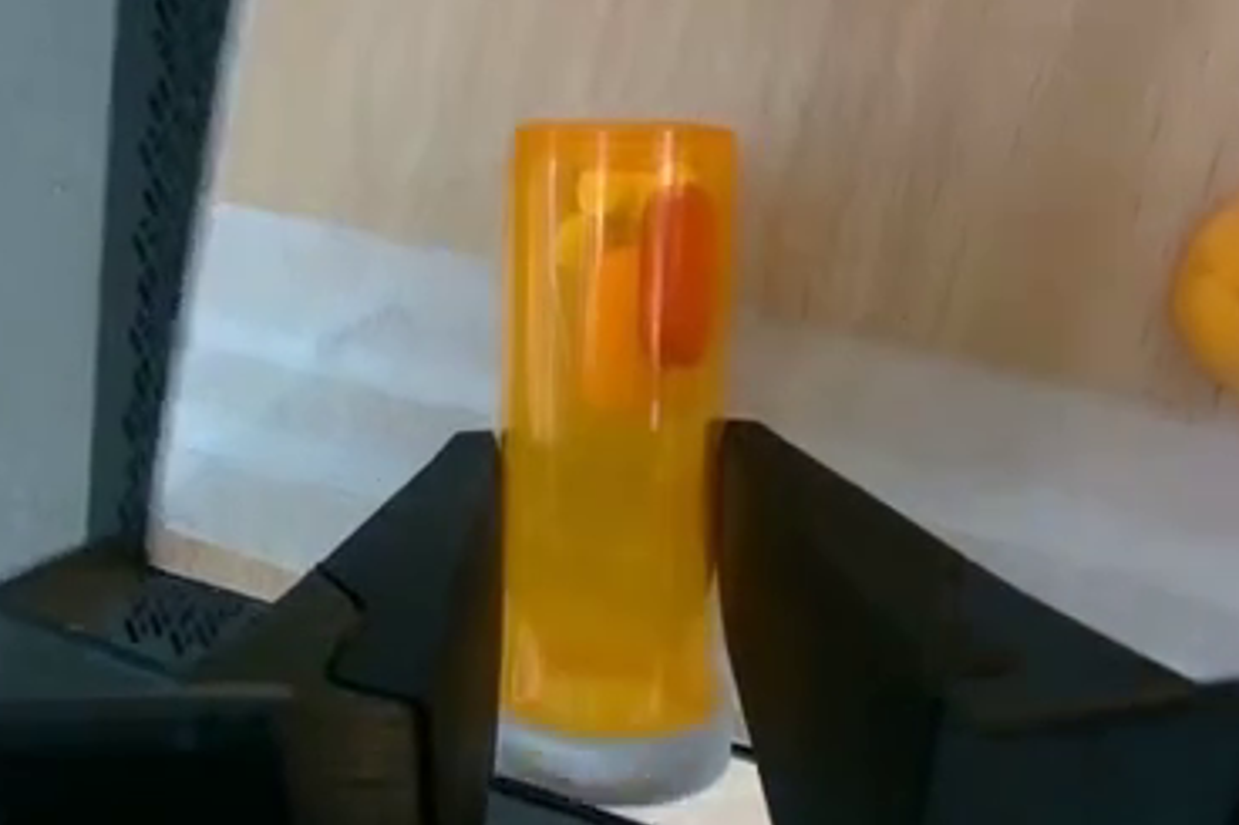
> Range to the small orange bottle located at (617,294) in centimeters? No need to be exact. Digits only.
10
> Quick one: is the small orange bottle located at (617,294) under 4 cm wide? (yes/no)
yes
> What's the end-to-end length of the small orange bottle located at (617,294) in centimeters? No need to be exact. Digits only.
6
